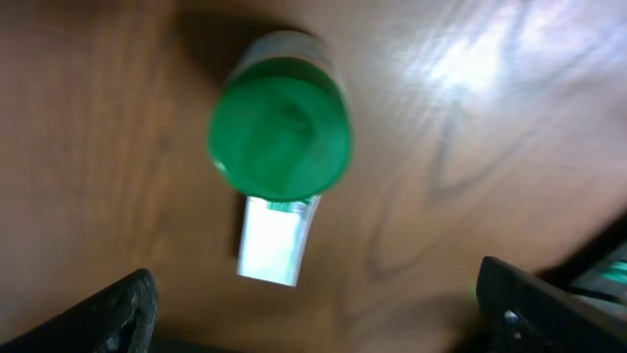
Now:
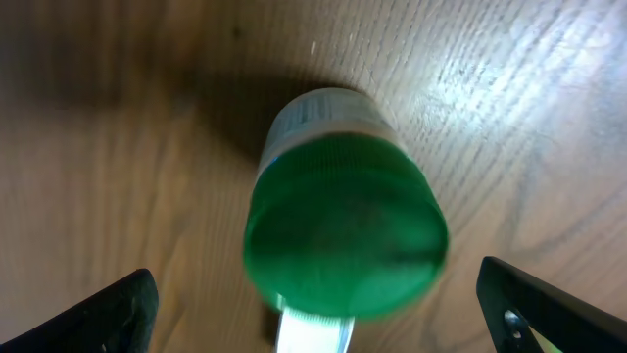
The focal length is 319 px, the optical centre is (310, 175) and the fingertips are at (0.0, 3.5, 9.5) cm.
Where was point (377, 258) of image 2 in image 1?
[301, 148]
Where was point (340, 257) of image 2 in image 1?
[275, 145]
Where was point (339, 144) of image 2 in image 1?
[282, 63]
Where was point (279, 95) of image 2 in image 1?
[249, 36]
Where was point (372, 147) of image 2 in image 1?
[307, 69]
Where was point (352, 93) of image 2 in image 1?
[307, 37]
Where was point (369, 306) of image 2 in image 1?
[301, 192]
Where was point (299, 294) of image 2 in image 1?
[247, 175]
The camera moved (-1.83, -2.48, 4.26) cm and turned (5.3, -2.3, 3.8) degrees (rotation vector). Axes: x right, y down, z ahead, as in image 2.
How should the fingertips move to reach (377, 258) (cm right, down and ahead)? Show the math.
Match in image 1: (301, 148)
Lens distortion: small
Without the rotation = (301, 148) rotated by (-5.3, 2.3, -3.8) degrees = (313, 178)
Disparity in y = 178 − 258 = -80 px
Pixels from centre = 178 − 175 = 3 px
Depth = (focal length × move down − pixels from centre × move ahead) / disparity = (319 × (-2.48) − 3 × 4.26) / (-80) = (-791.12 − 12.78) / (-80) = -803.9 / (-80) = 10.0 cm
Right of the camera = (x − centre x) × depth / focal length = (377 − 310) × 10.0 / 319 = 2.1 cm
Down from the camera = (y − centre y) × depth / focal length = (258 − 175) × 10.0 / 319 = 2.6 cm
From the fingertips = (right, down, depth) − fingertips = (2.1, 2.6, 10.0) − (0.0, 3.5, 9.5) = (2.1, -0.9, 0.5) cm
Between the fingers? maybe
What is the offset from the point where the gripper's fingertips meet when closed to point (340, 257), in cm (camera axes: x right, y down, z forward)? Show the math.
Match in image 1: (275, 145)
Lens distortion: small
Without the rotation = (275, 145) rotated by (-5.3, 2.3, -3.8) degrees = (287, 177)
Disparity in y = 177 − 257 = -80 px
Pixels from centre = 177 − 175 = 2 px
Depth = (focal length × move down − pixels from centre × move ahead) / disparity = (319 × (-2.48) − 2 × 4.26) / (-80) = (-791.12 − 8.52) / (-80) = -799.64 / (-80) = 10.0 cm
Right of the camera = (x − centre x) × depth / focal length = (340 − 310) × 10.0 / 319 = 0.9 cm
Down from the camera = (y − centre y) × depth / focal length = (257 − 175) × 10.0 / 319 = 2.6 cm
From the fingertips = (right, down, depth) − fingertips = (0.9, 2.6, 10.0) − (0.0, 3.5, 9.5) = (0.9, -0.9, 0.5) cm
Between the fingers? maybe
